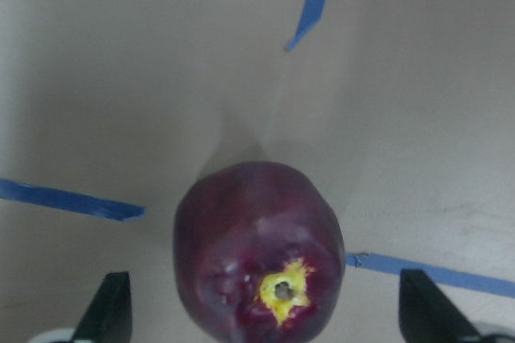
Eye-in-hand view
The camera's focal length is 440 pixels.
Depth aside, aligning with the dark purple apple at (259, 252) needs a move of 0.1 cm to the left and 1.0 cm up.
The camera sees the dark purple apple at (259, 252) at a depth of 16.0 cm.
